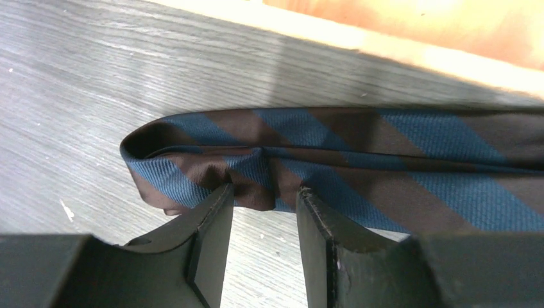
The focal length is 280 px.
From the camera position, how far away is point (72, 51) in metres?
0.188

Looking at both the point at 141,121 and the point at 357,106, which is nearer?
the point at 357,106

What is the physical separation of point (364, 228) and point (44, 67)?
0.245 metres

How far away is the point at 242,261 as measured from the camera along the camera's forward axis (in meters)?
0.188

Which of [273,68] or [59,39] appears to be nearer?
[273,68]

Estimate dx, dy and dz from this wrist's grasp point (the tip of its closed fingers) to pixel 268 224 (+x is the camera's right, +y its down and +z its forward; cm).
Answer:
(0.3, 2.3, 2.0)

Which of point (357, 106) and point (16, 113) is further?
point (16, 113)

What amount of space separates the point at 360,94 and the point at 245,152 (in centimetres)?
6.2

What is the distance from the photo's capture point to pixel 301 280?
0.174 m

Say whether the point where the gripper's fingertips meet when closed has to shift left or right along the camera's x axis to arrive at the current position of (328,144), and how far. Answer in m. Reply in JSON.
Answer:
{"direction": "right", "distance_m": 0.032}

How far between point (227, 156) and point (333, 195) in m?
0.056

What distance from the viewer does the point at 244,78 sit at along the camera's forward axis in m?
0.145

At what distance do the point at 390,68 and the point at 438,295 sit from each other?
107 mm

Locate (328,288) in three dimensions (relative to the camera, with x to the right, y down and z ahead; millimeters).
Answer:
(15, 33, 71)

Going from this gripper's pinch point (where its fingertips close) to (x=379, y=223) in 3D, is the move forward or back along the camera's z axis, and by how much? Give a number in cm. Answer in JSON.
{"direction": "back", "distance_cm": 2.1}

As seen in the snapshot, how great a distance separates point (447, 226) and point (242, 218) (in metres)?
0.110

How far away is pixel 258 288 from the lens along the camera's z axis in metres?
0.190

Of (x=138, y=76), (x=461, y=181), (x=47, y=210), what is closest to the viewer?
(x=461, y=181)

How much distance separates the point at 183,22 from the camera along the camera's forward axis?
0.487 feet

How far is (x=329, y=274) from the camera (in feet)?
0.227

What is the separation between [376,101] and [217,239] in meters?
0.090

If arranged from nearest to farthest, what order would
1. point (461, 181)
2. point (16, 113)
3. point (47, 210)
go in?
1. point (461, 181)
2. point (16, 113)
3. point (47, 210)

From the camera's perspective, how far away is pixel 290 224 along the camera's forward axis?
6.44 inches

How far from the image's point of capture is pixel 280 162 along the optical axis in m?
0.140

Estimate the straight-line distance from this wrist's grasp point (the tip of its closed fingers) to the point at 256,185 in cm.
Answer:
0.8

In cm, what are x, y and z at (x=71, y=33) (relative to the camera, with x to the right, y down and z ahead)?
(-13.1, -8.3, 18.2)

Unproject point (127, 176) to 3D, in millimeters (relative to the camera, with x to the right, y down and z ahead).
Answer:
(-105, 14, 206)
